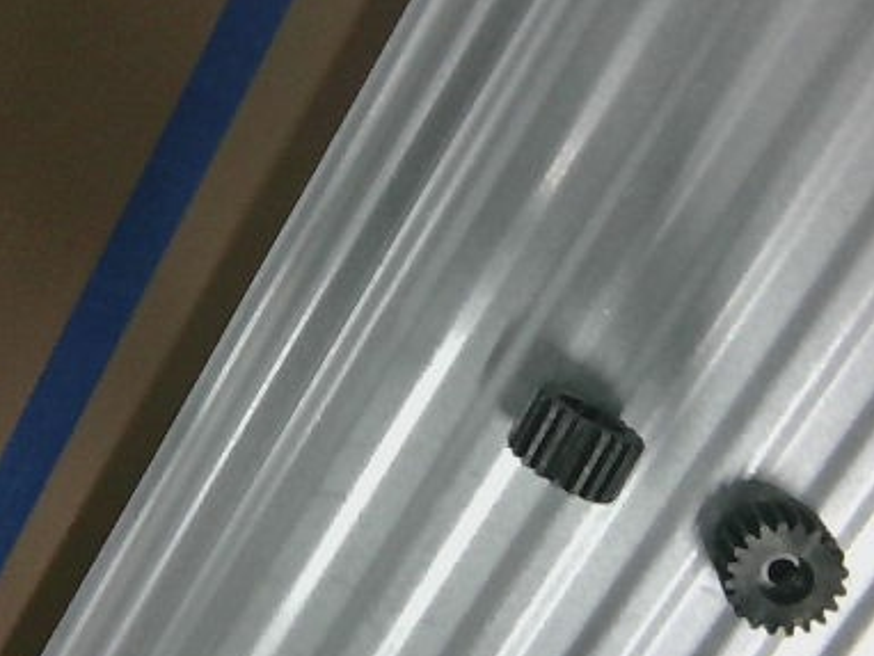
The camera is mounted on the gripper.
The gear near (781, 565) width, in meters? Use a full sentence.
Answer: The span of the gear near (781, 565) from edge to edge is 0.020 meters.
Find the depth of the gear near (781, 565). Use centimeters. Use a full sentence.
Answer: Measured from the camera, the gear near (781, 565) is 18.9 centimeters away.
